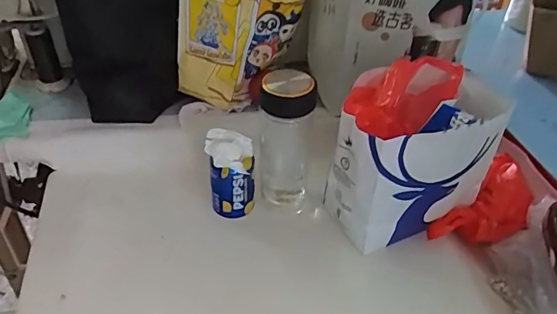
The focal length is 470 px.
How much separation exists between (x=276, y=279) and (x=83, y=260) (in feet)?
0.915

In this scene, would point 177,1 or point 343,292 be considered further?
point 177,1

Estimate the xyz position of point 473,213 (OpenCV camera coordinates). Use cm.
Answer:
(30.0, 8.7, 72.8)

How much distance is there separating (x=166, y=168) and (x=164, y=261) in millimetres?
168

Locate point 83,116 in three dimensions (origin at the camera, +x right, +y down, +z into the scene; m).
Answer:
(-0.339, -0.071, 0.820)

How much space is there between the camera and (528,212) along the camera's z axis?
72.6 cm

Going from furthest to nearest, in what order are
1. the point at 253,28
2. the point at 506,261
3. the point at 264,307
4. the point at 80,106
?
the point at 80,106, the point at 253,28, the point at 506,261, the point at 264,307

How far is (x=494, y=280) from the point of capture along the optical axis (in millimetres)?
681

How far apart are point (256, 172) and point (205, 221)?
0.349 ft

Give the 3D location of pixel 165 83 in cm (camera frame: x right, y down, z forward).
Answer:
(-19.9, -12.9, 83.2)

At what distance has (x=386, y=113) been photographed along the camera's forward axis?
61.9cm

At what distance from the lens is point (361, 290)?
2.071 ft

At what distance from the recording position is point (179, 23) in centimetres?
79.1

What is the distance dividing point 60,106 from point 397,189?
61.0cm

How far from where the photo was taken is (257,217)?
0.725 metres

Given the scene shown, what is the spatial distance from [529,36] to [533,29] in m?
0.037

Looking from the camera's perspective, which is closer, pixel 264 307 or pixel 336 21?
pixel 264 307

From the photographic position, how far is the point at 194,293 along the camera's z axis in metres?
0.618

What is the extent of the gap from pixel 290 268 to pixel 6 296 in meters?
1.179

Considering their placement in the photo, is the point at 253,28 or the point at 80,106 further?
the point at 80,106

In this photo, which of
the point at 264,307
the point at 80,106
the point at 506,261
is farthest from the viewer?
the point at 80,106

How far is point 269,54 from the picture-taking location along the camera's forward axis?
81.9 centimetres

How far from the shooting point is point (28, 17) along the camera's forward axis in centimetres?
77.7
